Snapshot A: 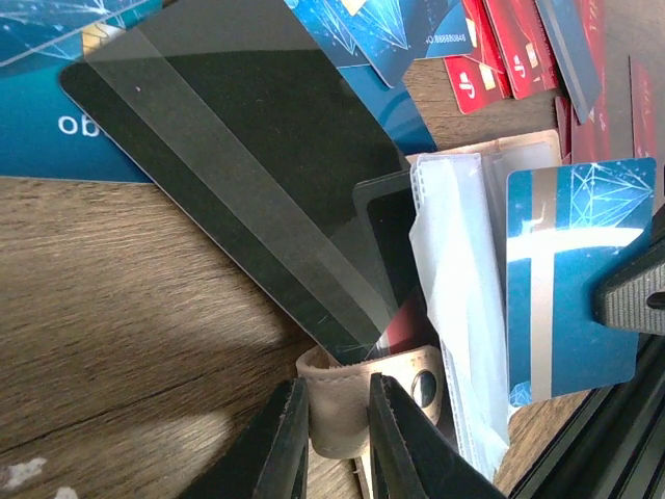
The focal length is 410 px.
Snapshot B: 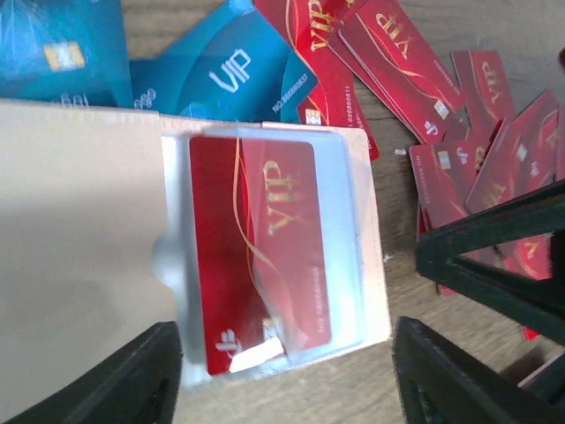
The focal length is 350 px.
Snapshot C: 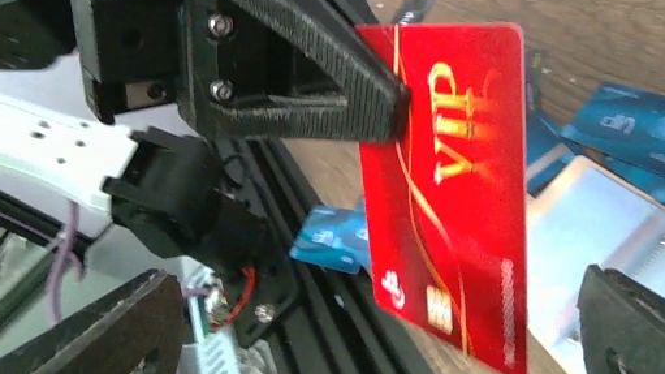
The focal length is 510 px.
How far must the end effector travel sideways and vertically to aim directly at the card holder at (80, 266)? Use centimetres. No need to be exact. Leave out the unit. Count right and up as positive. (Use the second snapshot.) (-6, +1)
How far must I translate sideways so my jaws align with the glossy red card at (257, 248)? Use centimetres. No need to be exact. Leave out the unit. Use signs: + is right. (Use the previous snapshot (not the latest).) -1
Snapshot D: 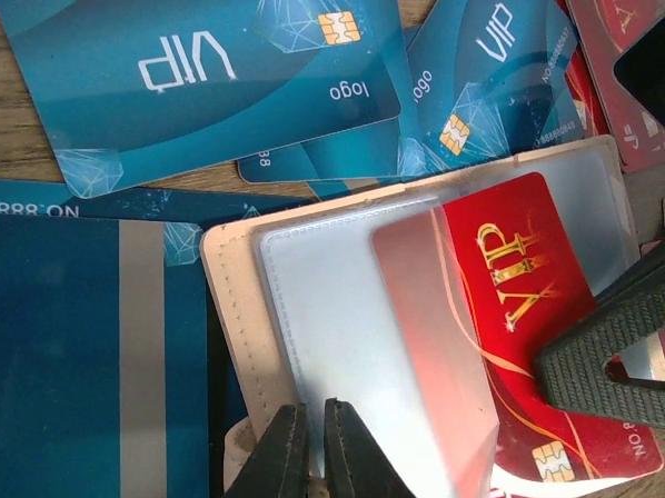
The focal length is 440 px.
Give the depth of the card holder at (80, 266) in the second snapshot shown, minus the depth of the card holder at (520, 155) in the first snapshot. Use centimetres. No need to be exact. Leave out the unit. -6
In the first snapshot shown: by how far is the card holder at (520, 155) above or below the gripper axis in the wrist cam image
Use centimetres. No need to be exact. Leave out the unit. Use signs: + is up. +4
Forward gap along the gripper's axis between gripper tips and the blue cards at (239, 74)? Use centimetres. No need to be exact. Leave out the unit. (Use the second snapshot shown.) 9
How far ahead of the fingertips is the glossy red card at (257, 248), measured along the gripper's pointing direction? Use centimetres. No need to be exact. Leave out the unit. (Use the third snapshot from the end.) 4
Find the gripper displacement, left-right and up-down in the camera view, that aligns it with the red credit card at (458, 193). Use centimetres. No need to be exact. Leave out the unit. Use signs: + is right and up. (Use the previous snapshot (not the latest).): (+2, +0)
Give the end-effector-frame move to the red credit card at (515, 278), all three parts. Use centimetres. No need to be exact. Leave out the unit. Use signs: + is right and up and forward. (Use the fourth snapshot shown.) (+5, +2, +3)
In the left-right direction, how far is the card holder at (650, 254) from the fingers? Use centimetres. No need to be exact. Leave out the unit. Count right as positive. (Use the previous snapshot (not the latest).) +14
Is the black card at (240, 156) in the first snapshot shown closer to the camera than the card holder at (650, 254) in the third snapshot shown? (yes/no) Yes
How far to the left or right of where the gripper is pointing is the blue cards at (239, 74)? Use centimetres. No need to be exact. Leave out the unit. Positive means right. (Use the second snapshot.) -2
